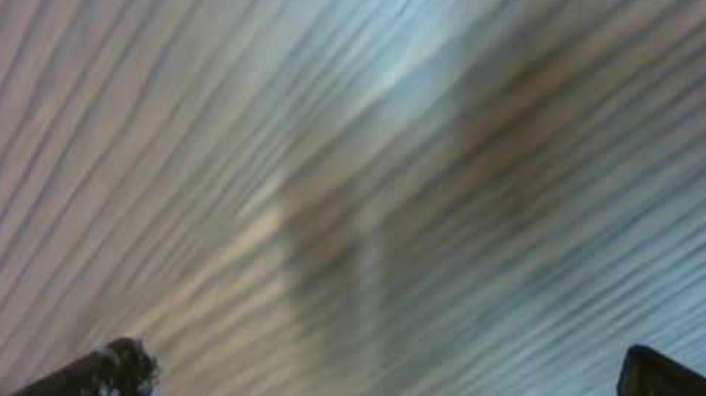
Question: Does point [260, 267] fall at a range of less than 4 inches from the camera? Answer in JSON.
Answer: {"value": false}

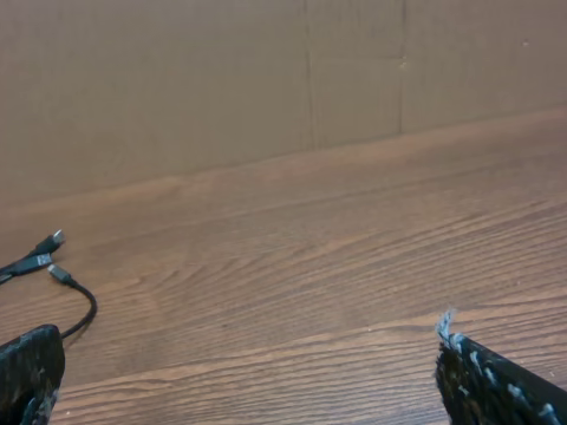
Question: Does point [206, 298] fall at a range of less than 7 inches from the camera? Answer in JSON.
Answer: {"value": false}

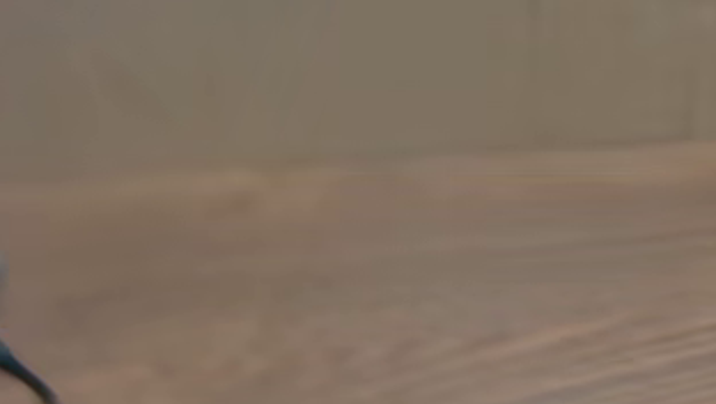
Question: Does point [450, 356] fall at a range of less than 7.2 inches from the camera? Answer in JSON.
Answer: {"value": false}

